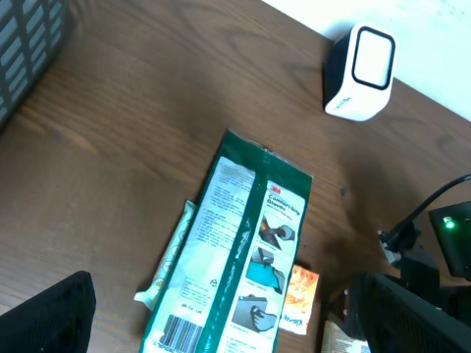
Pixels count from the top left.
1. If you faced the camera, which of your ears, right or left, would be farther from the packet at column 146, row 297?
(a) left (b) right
a
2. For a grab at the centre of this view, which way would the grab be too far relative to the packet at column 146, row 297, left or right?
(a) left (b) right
b
